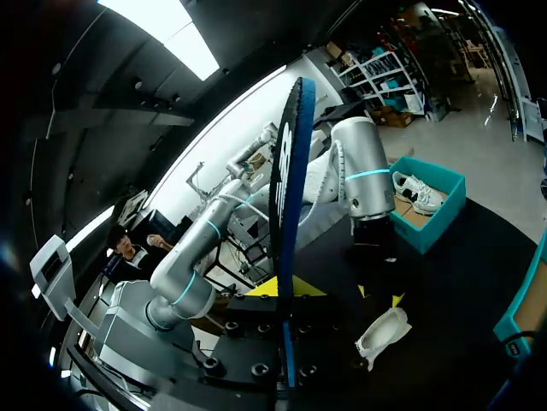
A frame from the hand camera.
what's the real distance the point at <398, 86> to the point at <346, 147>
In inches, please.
141 inches

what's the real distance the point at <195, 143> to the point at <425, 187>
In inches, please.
193 inches

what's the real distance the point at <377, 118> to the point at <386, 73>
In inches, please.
46 inches

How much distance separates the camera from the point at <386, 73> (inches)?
87 inches

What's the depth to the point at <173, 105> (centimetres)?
292 centimetres

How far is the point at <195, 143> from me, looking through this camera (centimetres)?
406 centimetres

